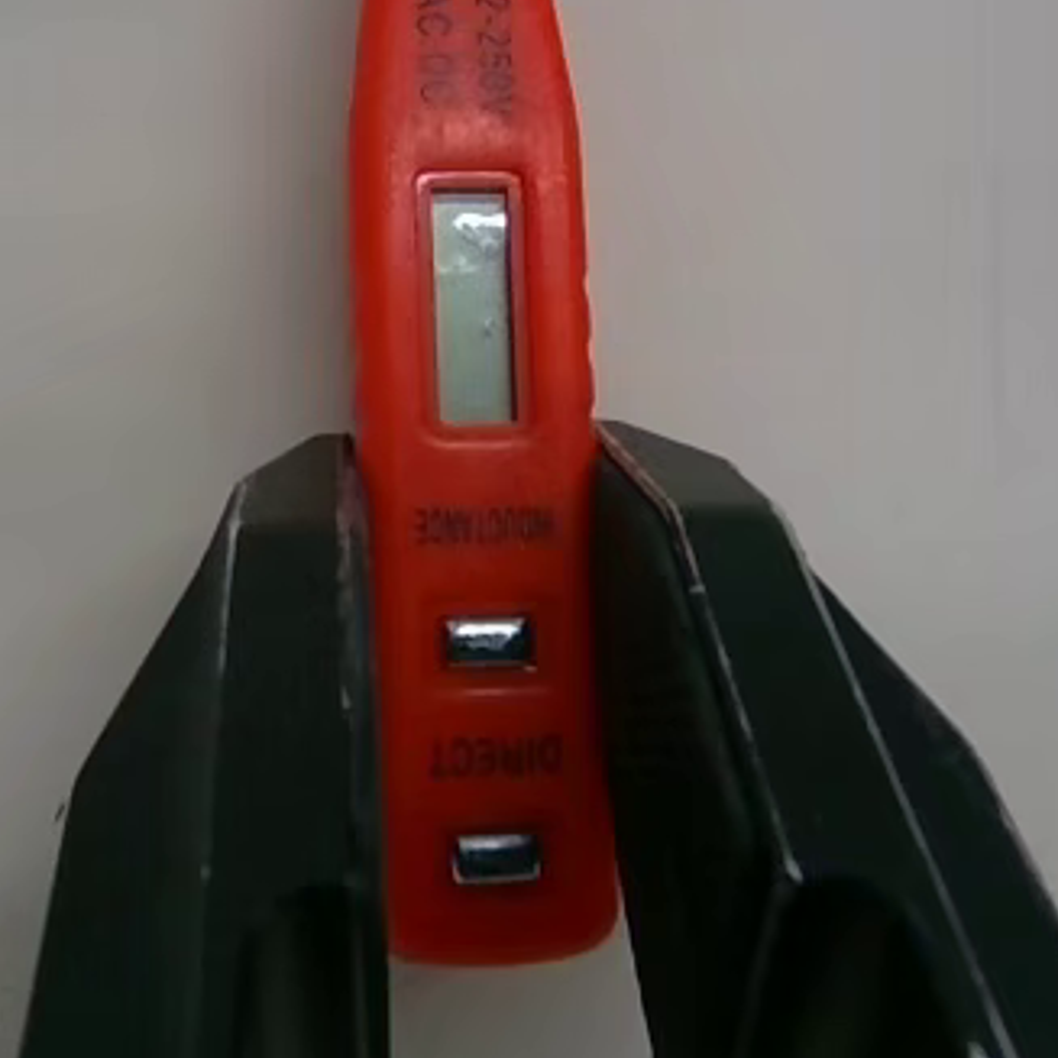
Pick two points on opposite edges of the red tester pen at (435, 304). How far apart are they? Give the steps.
Actual size ≈ 1.6 cm
Edges: (356, 308), (582, 297)
Size in the image = √((582 - 356)² + (308 - 297)²) = 226 px
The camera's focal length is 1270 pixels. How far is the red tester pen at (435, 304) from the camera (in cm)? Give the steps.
Distance = focal length × actual size / size in the image = 1270 × 1.6 / 226 = 9.0 cm
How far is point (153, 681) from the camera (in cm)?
6.8
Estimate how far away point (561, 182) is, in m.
0.088
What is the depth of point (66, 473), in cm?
10.3
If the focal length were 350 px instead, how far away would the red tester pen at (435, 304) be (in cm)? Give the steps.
Distance = focal length × actual size / size in the image = 350 × 1.6 / 226 = 2.5 cm
